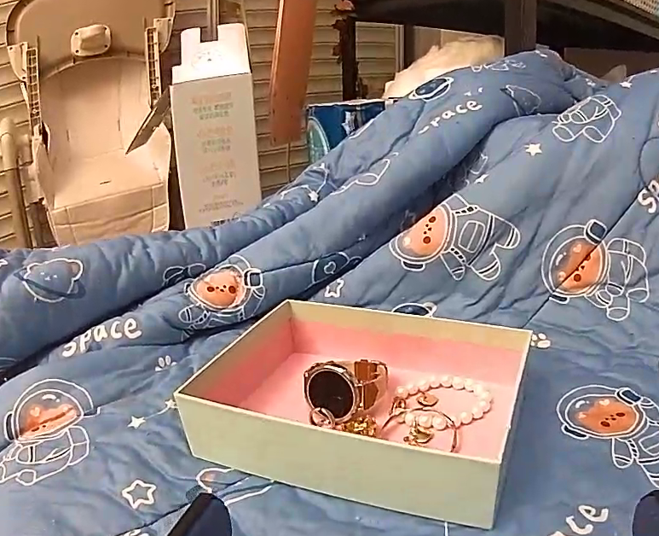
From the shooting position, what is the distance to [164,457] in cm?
31.7

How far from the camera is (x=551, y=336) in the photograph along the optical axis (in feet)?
1.39

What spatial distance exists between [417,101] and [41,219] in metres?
1.08

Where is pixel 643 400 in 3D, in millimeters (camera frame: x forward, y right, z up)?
(327, 230, -94)

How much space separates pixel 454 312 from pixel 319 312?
0.13 meters

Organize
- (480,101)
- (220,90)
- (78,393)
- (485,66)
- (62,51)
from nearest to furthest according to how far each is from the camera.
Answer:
(78,393) < (480,101) < (485,66) < (220,90) < (62,51)

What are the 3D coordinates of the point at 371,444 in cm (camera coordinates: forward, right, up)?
(25.5, 2.0, -8.9)

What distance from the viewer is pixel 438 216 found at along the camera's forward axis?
47.1cm

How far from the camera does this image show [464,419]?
1.089 ft

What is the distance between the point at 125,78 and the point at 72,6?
281 millimetres

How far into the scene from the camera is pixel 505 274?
1.480 feet

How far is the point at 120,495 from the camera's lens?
0.932 ft

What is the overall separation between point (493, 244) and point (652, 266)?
0.15 m

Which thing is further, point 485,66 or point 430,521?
point 485,66

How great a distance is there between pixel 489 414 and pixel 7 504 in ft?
1.10

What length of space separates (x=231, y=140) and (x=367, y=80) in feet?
4.29

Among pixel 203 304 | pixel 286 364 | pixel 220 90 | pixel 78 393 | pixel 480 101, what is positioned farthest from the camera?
pixel 220 90

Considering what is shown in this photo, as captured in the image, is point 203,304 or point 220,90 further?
point 220,90

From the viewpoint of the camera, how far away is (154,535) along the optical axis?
0.848 ft

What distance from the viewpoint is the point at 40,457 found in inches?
12.06

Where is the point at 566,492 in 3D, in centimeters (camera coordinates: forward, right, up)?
(25.6, 13.3, -12.7)

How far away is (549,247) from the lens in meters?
0.44
